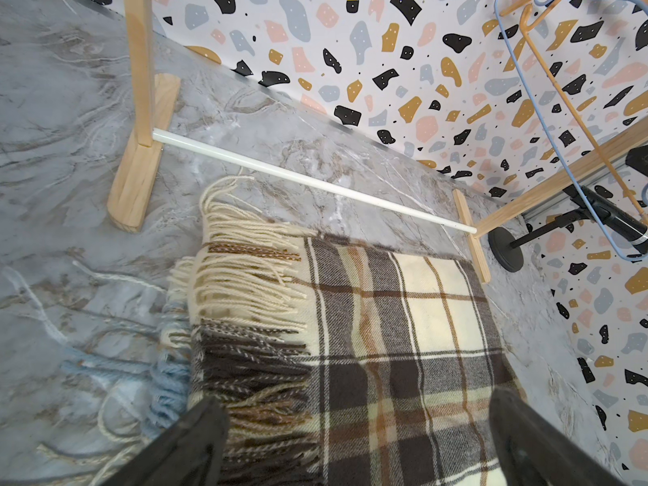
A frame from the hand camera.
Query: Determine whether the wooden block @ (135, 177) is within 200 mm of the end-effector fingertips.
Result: No.
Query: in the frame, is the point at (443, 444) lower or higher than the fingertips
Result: Lower.
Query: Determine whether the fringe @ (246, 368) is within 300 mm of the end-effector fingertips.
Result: Yes.
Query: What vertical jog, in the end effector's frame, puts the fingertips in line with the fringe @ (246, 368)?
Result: Down by 102 mm.
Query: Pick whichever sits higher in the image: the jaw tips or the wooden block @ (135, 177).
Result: The wooden block @ (135, 177).
